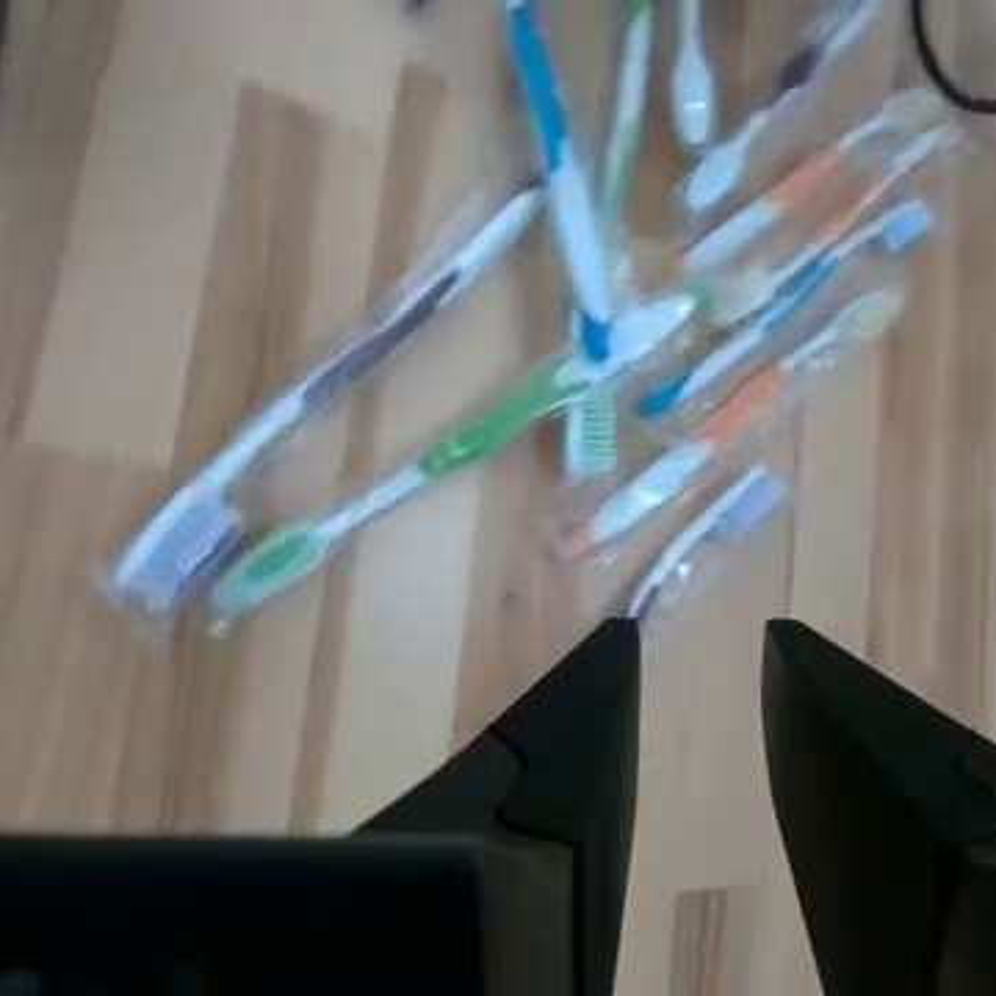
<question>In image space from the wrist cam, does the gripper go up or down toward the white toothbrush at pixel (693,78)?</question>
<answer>Needs to go up.</answer>
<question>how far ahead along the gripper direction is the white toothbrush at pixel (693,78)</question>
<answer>The white toothbrush at pixel (693,78): 258 mm.</answer>
